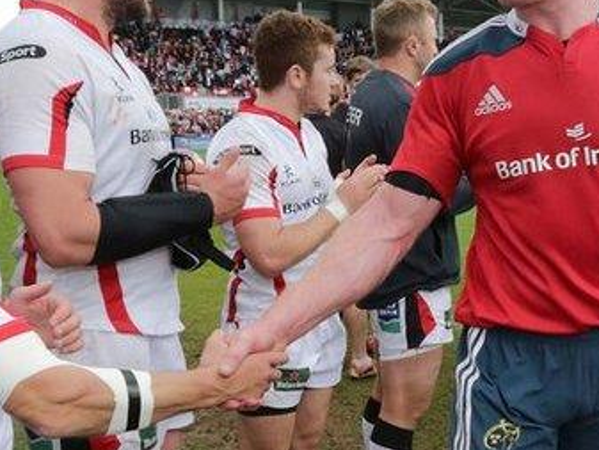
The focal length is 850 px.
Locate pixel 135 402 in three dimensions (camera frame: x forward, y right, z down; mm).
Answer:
(2128, -368, 423)

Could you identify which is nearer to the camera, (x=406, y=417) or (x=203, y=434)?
(x=406, y=417)

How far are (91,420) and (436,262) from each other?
253 cm

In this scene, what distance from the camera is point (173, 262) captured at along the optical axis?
126 inches

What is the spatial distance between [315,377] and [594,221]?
6.10 ft

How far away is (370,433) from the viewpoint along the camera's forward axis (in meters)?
4.42

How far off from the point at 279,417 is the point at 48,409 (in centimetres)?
185

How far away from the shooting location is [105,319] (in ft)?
9.98

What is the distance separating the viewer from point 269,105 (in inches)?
160

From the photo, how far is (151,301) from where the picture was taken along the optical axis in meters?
3.13

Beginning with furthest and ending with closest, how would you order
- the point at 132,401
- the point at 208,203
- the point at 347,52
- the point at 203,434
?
the point at 347,52
the point at 203,434
the point at 208,203
the point at 132,401

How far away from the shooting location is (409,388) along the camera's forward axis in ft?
13.9

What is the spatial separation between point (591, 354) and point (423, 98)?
975 mm

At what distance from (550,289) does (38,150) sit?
5.15 ft

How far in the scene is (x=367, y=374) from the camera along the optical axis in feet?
25.0

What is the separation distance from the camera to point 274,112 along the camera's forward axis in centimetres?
403

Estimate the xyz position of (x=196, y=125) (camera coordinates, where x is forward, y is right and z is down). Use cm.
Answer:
(3752, -391, -402)

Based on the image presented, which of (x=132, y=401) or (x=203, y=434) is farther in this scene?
(x=203, y=434)

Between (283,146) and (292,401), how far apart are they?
1.13 metres

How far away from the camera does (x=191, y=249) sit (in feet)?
10.4

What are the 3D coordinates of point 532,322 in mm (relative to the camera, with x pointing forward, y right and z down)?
(2496, 704, 295)

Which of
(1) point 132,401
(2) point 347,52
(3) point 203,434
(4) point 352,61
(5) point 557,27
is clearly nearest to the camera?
(1) point 132,401

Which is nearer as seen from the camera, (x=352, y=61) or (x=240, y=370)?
(x=240, y=370)
